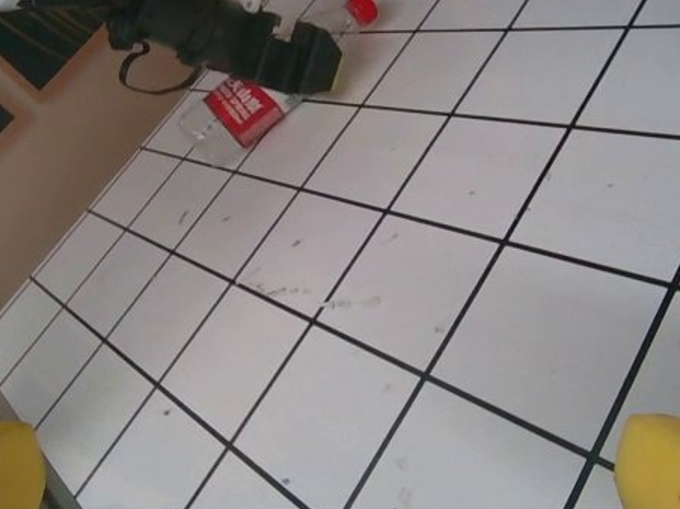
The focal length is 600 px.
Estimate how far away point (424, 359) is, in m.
0.358
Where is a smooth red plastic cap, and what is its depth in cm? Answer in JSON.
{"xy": [361, 5], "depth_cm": 58.3}
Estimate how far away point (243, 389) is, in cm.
41.6
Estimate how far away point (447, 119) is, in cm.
47.6
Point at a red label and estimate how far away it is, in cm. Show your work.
Pixel: (243, 104)
Endpoints: (222, 83), (265, 130)
Apparent span = √((265 − 222)² + (130 − 83)²) = 64 px
Real span ≈ 6.2 cm
Depth = focal length × real span ÷ apparent span = 600 × 6.2 ÷ 64 = 58.1 cm
